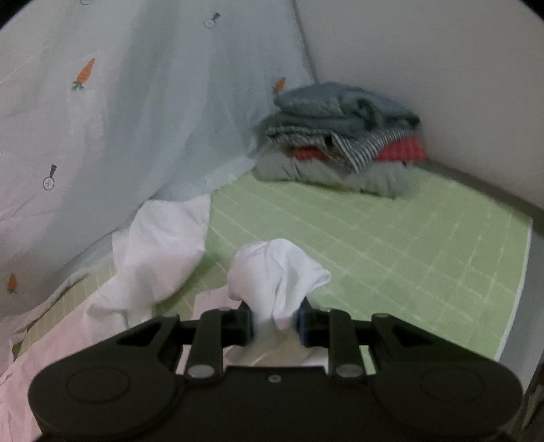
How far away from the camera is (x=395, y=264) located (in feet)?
1.02

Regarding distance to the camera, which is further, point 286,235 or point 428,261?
point 286,235

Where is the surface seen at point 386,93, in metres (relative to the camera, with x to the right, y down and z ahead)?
(0.238, -0.314, 0.458)

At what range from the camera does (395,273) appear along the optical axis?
30.1 cm

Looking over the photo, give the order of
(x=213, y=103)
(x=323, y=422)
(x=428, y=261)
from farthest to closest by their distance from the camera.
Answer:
(x=213, y=103) > (x=428, y=261) > (x=323, y=422)

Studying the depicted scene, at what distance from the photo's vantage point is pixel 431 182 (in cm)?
41.7

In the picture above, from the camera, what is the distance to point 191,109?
467 mm

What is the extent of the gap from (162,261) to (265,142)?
0.41 meters

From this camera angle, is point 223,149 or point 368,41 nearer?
point 368,41

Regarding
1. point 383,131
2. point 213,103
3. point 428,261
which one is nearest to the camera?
point 428,261

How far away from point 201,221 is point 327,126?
0.944 feet

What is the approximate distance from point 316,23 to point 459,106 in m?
0.39

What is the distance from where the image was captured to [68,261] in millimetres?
415

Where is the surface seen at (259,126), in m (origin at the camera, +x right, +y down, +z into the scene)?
(-0.048, -0.275, 0.594)

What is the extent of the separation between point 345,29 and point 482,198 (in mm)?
462

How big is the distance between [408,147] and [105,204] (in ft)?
1.94

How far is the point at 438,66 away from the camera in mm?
323

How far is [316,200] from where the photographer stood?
0.45 metres

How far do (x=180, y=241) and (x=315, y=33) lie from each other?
0.58m

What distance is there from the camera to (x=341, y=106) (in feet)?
1.20

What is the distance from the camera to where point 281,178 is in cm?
51.9

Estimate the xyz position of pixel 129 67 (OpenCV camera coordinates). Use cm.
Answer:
(-28.0, -31.6, 33.4)
